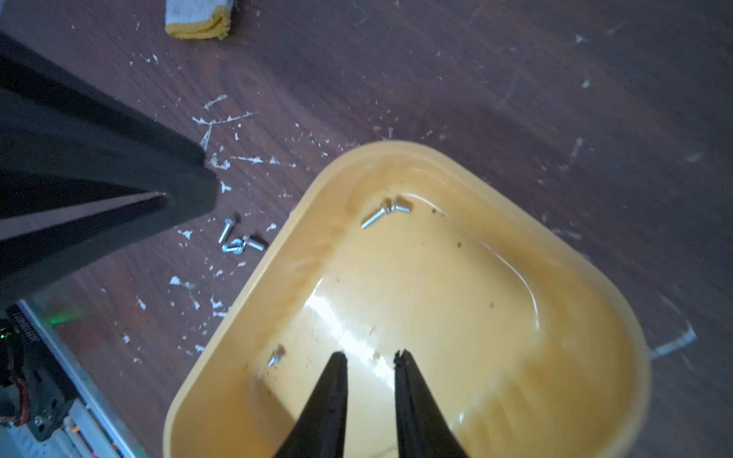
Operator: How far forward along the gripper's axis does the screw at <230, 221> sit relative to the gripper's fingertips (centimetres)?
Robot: About 12.9 cm.
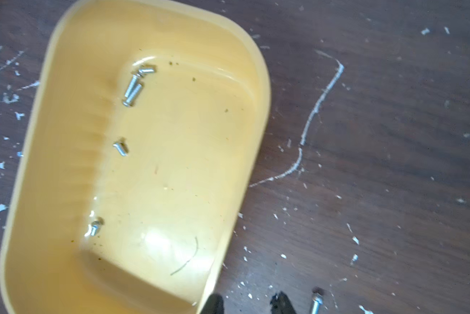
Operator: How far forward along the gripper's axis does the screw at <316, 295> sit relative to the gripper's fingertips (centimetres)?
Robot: About 7.5 cm.
